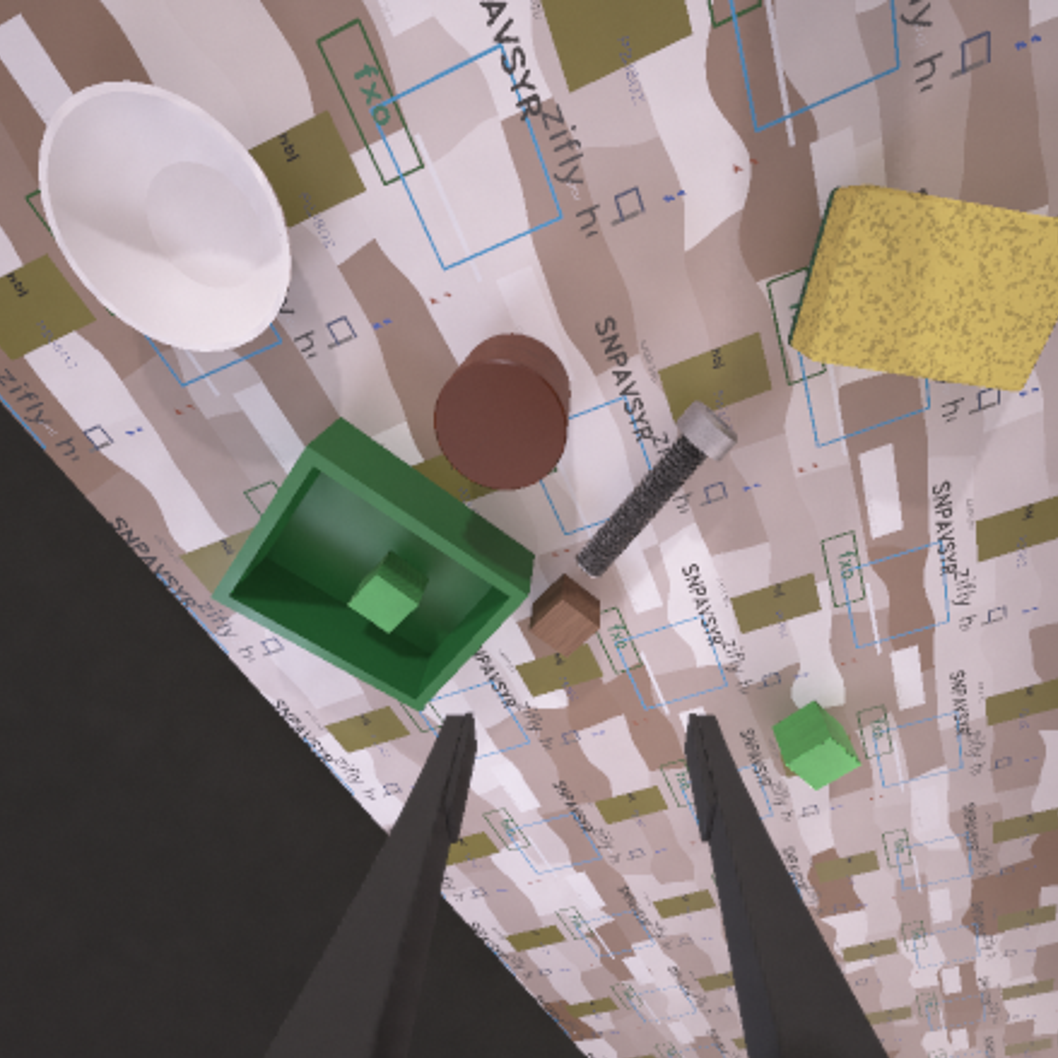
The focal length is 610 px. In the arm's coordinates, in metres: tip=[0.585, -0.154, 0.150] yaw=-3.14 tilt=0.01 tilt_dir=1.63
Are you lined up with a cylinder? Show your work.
Cylinder: at (504, 413)
Spot straight below the gripper: (583, 454)
Gap right in the image ≈ -0.034 m
Gap up in the image ≈ 0.040 m
Image right, in the arm's axes = (cos(yaw), sin(yaw)) = (cos(-3.14), sin(-3.14)) = (-1.000, -0.002)
Image up, in the arm's axes = (-sin(yaw), cos(yaw)) = (0.002, -1.000)
Move = gap right × image right + gap up × image up = -0.034 × (-1.000, -0.002) + 0.040 × (0.002, -1.000) = (0.034, -0.040) m
Target = tip + move = (0.585, -0.154) + (0.034, -0.040) = (0.619, -0.194) m
Length of the move = √(0.034² + (-0.040)²) = 0.052 m
Lined up (within 0.02 m)? 0.052 ≥ 0.02, so no
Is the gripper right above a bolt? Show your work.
Bolt: at (659, 485)
Spot straight below the gripper: (583, 454)
Gap right in the image ≈ 0.041 m
Gap up in the image ≈ -0.009 m
Image right, in the arm's axes = (cos(yaw), sin(yaw)) = (cos(-3.14), sin(-3.14)) = (-1.000, -0.002)
Image up, in the arm's axes = (-sin(yaw), cos(yaw)) = (0.002, -1.000)
Move = gap right × image right + gap up × image up = 0.041 × (-1.000, -0.002) + (-0.009) × (0.002, -1.000) = (-0.041, 0.009) m
Target = tip + move = (0.585, -0.154) + (-0.041, 0.009) = (0.544, -0.145) m
Length of the move = √((-0.041)² + 0.009²) = 0.042 m
Lined up (within 0.02 m)? 0.042 ≥ 0.02, so no
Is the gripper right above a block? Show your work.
Block: at (565, 615)
Spot straight below the gripper: (583, 454)
Gap right in the image ≈ -0.009 m
Gap up in the image ≈ -0.089 m
Image right, in the arm's axes = (cos(yaw), sin(yaw)) = (cos(-3.14), sin(-3.14)) = (-1.000, -0.002)
Image up, in the arm's axes = (-sin(yaw), cos(yaw)) = (0.002, -1.000)
Move = gap right × image right + gap up × image up = -0.009 × (-1.000, -0.002) + (-0.089) × (0.002, -1.000) = (0.009, 0.089) m
Target = tip + move = (0.585, -0.154) + (0.009, 0.089) = (0.594, -0.065) m
Length of the move = √(0.009² + 0.089²) = 0.089 m
Lined up (within 0.02 m)? 0.089 ≥ 0.02, so no
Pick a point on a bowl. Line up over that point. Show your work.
Bowl: at (165, 215)
Spot straight below the gripper: (583, 454)
Gap right in the image ≈ -0.189 m
Gap up in the image ≈ 0.108 m
Image right, in the arm's axes = (cos(yaw), sin(yaw)) = (cos(-3.14), sin(-3.14)) = (-1.000, -0.002)
Image up, in the arm's axes = (-sin(yaw), cos(yaw)) = (0.002, -1.000)
Move = gap right × image right + gap up × image up = -0.189 × (-1.000, -0.002) + 0.108 × (0.002, -1.000) = (0.189, -0.108) m
Target = tip + move = (0.585, -0.154) + (0.189, -0.108) = (0.774, -0.262) m
Length of the move = √(0.189² + (-0.108)²) = 0.218 m
Lined up to begin with (within 0.02 m)? 0.218 ≥ 0.02, so no
